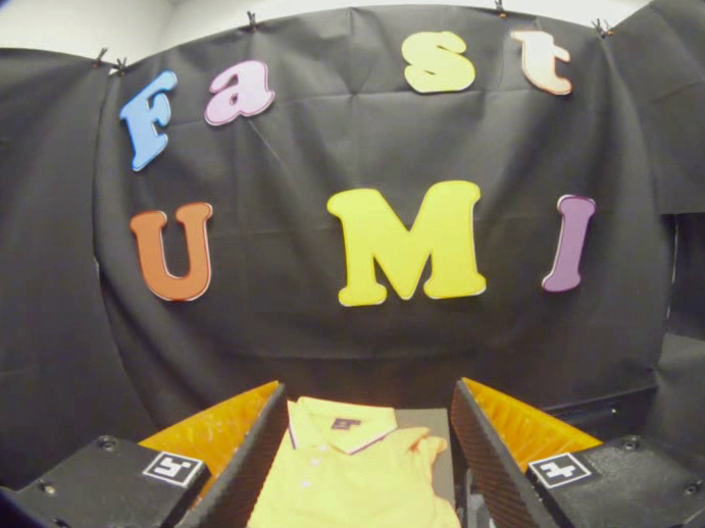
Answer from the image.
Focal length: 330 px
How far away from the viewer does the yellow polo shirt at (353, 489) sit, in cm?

Its depth is about 29.1 centimeters.

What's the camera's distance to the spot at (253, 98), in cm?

76.1 centimeters.

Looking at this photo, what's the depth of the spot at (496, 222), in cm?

The depth is 73.3 centimeters.

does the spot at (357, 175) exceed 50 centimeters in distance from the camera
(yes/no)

Yes

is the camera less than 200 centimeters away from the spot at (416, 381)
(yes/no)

Yes

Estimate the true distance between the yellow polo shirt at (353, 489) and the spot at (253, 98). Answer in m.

Around 0.980 meters, point to point.

